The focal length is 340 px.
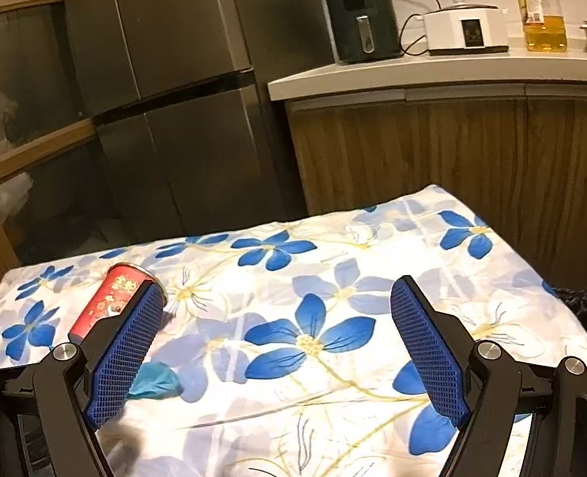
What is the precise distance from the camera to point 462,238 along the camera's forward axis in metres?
0.340

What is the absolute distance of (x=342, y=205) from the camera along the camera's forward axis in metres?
0.918

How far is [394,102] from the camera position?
0.704 meters

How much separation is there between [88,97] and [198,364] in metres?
1.133

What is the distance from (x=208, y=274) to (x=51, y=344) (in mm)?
195

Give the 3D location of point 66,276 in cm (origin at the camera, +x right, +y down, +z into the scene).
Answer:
(-32.3, 6.5, 40.2)

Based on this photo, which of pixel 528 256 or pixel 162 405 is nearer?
pixel 162 405

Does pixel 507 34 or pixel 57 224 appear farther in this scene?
pixel 57 224

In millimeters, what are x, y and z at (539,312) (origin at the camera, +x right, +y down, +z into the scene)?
(203, 69, 220)

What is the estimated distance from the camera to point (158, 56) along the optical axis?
2.433ft

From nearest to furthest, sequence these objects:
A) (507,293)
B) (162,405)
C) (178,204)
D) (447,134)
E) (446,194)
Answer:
(162,405) < (507,293) < (446,194) < (447,134) < (178,204)

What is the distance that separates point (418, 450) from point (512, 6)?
1311 millimetres

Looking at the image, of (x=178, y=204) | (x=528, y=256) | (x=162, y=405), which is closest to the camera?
(x=162, y=405)

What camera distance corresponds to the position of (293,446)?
0.567ft

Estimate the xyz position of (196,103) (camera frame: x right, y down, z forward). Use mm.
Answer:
(-244, -337, 775)

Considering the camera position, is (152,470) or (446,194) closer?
(152,470)

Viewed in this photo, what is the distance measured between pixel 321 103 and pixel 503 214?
53.8cm

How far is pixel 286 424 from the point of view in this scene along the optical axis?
187 millimetres

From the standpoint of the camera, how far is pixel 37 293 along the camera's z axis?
0.370 m

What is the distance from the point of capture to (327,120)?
800 mm

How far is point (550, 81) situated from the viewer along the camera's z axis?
0.510 meters

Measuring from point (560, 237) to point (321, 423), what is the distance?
842mm

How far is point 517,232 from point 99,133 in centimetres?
135.9
